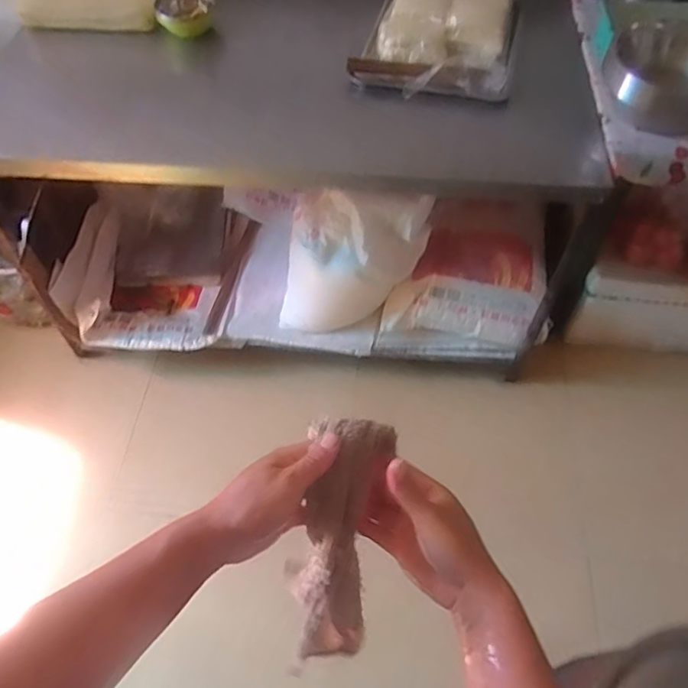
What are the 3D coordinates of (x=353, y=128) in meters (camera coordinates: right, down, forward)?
(0.020, -0.449, 1.191)

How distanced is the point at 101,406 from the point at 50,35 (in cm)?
96.3

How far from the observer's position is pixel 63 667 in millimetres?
338

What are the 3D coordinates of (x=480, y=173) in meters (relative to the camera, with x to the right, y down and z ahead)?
(0.297, -0.372, 1.242)

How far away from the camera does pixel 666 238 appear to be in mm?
1415

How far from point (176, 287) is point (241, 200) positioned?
346mm

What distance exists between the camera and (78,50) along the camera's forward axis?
1290 millimetres

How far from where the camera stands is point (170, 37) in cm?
132.9

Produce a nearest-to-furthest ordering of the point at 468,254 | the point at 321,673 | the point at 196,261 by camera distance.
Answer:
the point at 321,673 → the point at 468,254 → the point at 196,261

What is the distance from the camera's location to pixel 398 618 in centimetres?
125.9

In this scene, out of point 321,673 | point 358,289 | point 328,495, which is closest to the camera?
point 328,495

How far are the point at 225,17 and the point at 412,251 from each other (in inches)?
28.40

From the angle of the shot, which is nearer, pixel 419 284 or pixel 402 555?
pixel 402 555

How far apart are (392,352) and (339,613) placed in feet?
3.35

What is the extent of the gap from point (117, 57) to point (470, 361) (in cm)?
113.7

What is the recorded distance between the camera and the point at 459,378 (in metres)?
1.62

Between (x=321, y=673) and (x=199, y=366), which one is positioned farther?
(x=199, y=366)

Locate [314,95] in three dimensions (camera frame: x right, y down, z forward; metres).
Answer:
(-0.062, -0.525, 1.206)

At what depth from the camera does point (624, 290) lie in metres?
1.49

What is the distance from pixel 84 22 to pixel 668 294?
1.54 metres

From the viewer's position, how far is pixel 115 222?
1.76 metres

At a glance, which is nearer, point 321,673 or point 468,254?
point 321,673

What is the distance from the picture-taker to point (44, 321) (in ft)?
5.89
